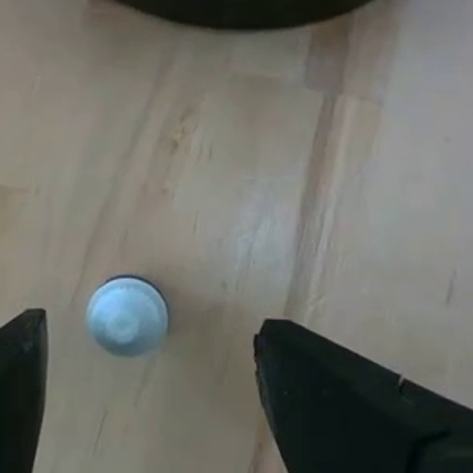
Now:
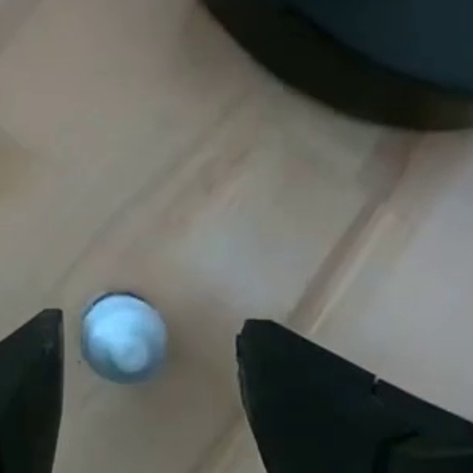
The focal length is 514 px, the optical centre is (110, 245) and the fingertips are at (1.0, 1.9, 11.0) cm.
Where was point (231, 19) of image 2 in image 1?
out of view
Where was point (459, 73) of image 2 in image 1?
out of view
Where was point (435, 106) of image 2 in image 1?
out of view
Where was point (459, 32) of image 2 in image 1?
out of view
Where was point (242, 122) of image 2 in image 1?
[179, 77]
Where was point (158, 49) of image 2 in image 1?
[78, 48]
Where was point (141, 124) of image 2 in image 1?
[90, 118]
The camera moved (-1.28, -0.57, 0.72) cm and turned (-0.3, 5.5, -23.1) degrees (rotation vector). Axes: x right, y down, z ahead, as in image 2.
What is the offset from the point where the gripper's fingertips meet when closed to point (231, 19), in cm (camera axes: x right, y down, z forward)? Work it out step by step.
Same point in image 1: out of view, so can't triangulate
Depth ≈ 13.3 cm
Right of the camera = (x − centre x) × depth ÷ focal length = (231 − 110) × 13.3 ÷ 514 = 3.1 cm
Down from the camera = (y − centre y) × depth ÷ focal length = (19 − 245) × 13.3 ÷ 514 = -5.8 cm
From the fingertips = (right, down, depth) − fingertips = (3.1, -5.8, 13.3) − (1.0, 1.9, 11.0) = (2.1, -7.7, 2.3) cm
Would the fingertips close on that exact spot? no
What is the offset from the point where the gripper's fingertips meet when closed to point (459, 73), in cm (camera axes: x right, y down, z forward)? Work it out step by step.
Same point in image 1: out of view, so can't triangulate
Depth ≈ 11.4 cm
Right of the camera ≈ 7.9 cm
Down from the camera ≈ -3.9 cm
From the fingertips = (right, down, depth) − fingertips = (7.9, -3.9, 11.4) − (1.0, 1.9, 11.0) = (6.9, -5.8, 0.4) cm
Would the fingertips close on that exact spot? no
